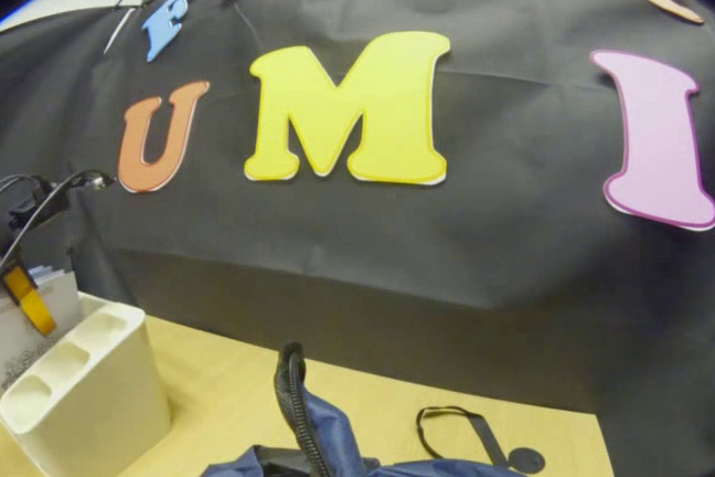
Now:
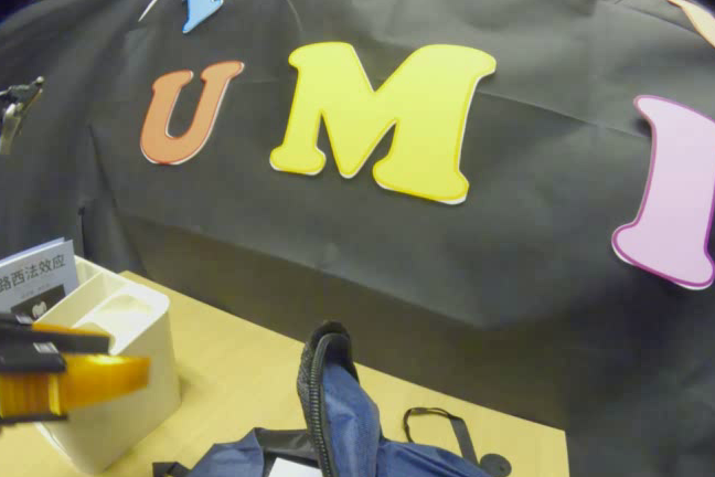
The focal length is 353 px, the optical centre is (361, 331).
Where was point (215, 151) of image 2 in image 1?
[191, 171]
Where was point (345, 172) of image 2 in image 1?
[320, 171]
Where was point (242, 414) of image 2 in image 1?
[239, 433]
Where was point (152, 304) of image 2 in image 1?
[128, 319]
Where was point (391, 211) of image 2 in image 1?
[371, 202]
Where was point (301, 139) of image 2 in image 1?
[273, 145]
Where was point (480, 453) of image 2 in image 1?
[507, 449]
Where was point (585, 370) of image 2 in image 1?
[605, 341]
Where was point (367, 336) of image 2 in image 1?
[364, 338]
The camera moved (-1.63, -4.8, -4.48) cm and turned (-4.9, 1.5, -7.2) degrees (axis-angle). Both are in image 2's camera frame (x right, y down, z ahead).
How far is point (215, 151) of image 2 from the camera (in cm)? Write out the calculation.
Match in image 1: (191, 171)
Lens distortion: too large to triangulate
Estimated depth ≈ 62.8 cm
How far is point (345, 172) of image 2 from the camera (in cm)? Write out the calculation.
Match in image 1: (320, 171)
Lens distortion: too large to triangulate
Estimated depth ≈ 55.0 cm
